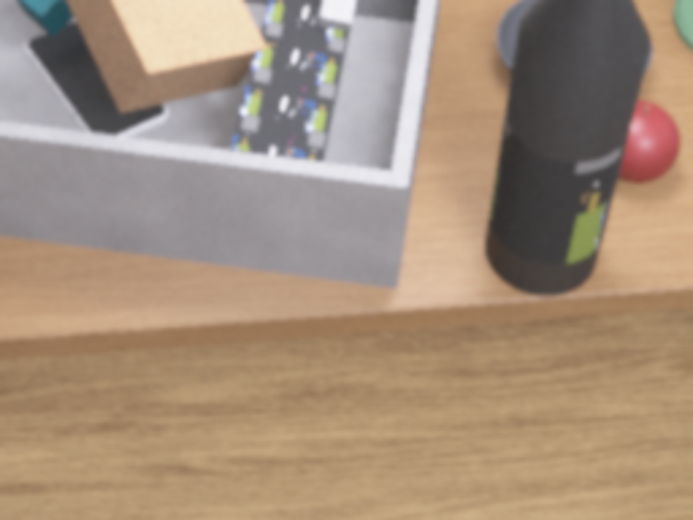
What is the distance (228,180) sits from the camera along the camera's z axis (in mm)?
1080

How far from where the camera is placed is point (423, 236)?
1.185 m

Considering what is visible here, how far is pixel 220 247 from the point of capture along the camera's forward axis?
1145 mm

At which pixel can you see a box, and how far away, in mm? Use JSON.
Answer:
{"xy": [163, 20], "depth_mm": 1146}

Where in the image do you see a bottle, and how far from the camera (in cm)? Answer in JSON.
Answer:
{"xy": [567, 123], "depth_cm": 100.0}

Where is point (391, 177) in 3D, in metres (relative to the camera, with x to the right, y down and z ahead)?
(0.031, -0.058, 1.064)

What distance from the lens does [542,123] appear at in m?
1.010

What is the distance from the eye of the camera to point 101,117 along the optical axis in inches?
48.65

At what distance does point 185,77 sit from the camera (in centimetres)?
115.9

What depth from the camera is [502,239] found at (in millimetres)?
1129

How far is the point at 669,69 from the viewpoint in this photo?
1305mm
